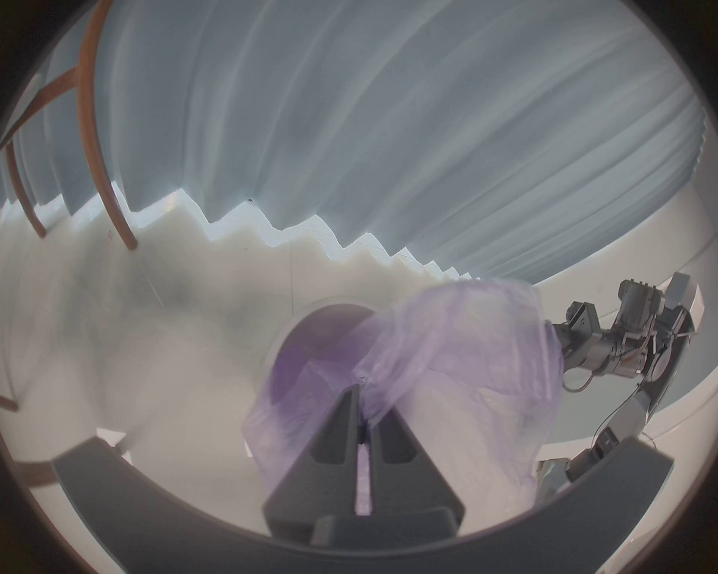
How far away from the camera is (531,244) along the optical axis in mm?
791

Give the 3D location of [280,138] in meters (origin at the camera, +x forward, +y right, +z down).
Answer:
(0.319, -0.158, -0.306)

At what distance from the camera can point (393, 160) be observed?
1.267ft

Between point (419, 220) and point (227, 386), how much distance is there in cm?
67.4

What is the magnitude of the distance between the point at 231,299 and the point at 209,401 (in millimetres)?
213

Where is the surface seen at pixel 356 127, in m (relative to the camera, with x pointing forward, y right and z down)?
(0.295, -0.003, -0.297)

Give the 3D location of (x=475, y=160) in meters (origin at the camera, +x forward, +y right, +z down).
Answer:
(0.409, 0.315, -0.340)

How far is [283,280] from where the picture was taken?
46.9 cm

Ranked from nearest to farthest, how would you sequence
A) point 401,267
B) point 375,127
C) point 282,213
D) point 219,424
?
point 219,424, point 375,127, point 282,213, point 401,267

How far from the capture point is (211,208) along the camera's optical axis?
34.5cm

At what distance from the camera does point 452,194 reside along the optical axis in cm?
49.3

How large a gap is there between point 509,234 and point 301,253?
33.17 inches

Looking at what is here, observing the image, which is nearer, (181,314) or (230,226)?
(181,314)

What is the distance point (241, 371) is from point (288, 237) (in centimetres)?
36.9

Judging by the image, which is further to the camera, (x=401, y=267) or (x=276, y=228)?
(x=401, y=267)

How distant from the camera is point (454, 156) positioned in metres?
0.428

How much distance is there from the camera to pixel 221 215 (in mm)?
389

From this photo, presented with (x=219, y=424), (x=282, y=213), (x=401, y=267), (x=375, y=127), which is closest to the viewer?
(x=219, y=424)

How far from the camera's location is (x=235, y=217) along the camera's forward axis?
1.476 feet

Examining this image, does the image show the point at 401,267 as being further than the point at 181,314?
Yes

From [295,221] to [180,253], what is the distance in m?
0.293

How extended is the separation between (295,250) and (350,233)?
0.166 metres

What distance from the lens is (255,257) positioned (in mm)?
447
